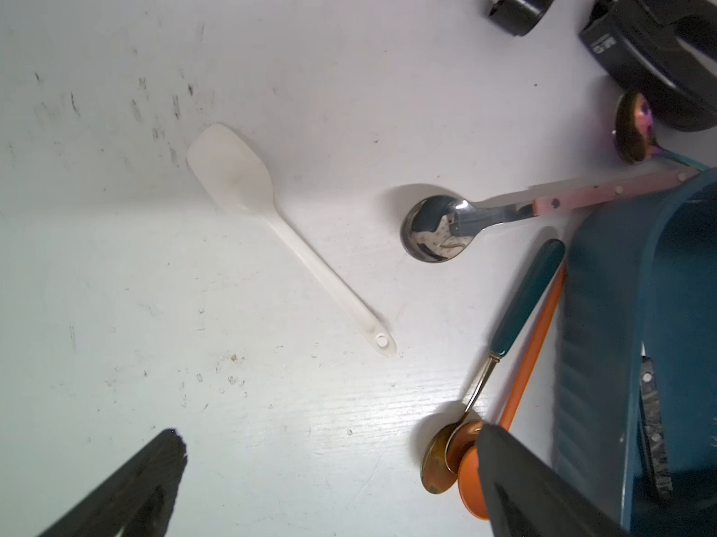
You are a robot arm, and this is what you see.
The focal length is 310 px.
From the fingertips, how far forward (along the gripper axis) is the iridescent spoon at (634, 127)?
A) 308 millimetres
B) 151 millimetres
B
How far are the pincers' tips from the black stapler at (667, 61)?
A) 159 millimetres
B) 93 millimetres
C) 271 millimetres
C
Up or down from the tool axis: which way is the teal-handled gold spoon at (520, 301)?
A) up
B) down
B
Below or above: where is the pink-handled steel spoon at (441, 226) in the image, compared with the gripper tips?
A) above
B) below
A
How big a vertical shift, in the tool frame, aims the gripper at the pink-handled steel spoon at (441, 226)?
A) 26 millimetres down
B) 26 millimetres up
B
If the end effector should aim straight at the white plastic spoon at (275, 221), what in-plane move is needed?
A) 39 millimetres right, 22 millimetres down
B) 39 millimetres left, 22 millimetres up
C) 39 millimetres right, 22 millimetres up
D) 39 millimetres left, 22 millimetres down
B
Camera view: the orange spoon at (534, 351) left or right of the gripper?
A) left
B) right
B
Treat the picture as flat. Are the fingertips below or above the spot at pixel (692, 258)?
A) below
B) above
A
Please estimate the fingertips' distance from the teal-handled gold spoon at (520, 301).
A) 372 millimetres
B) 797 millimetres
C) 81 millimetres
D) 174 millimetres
D
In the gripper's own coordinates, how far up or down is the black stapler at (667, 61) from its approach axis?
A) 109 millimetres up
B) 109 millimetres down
A
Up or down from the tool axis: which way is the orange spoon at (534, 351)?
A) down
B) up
A
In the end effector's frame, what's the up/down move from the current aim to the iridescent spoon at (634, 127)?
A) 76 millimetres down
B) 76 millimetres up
B
